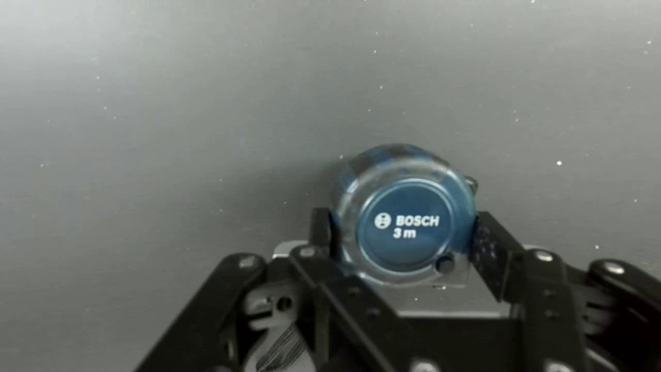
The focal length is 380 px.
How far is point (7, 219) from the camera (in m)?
0.199
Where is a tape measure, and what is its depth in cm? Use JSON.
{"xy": [403, 198], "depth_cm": 14.6}
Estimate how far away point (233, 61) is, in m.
0.188
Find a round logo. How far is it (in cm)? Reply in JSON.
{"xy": [382, 220], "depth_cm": 14.7}
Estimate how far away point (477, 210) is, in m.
0.216
